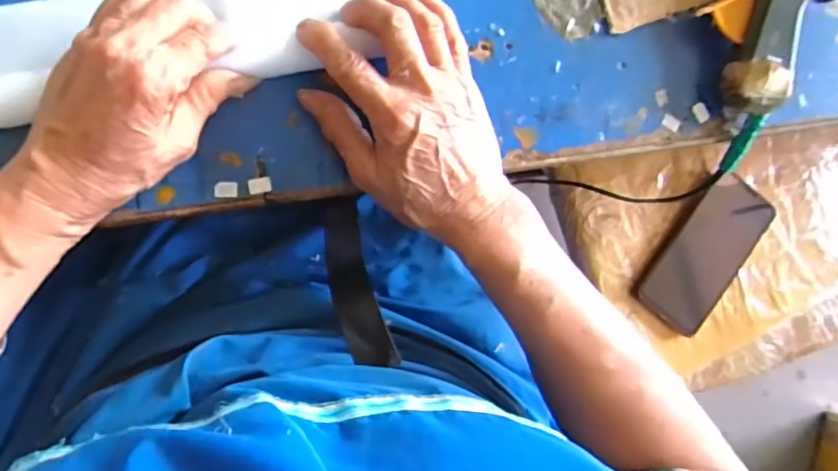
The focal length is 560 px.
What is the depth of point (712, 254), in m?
0.580
